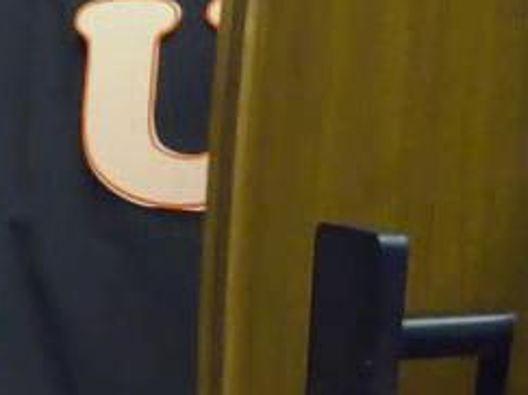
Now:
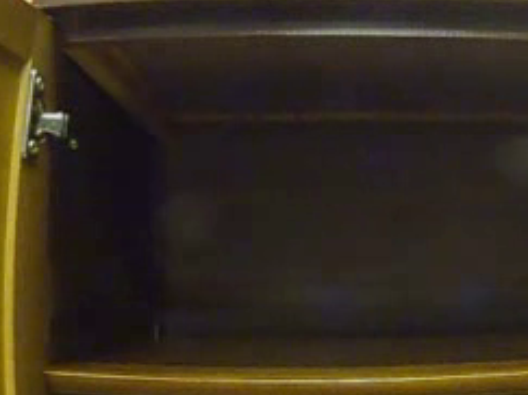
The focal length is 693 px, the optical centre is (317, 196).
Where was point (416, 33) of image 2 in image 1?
out of view
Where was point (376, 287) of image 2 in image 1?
out of view
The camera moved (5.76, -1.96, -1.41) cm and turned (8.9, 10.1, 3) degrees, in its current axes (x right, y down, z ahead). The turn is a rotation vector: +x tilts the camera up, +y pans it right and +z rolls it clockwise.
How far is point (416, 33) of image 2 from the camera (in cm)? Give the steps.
Same point in image 1: out of view, so can't triangulate
Depth by eye ≈ 38.3 cm
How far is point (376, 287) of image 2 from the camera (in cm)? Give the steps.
Same point in image 1: out of view, so can't triangulate
Depth by eye ≈ 67.4 cm
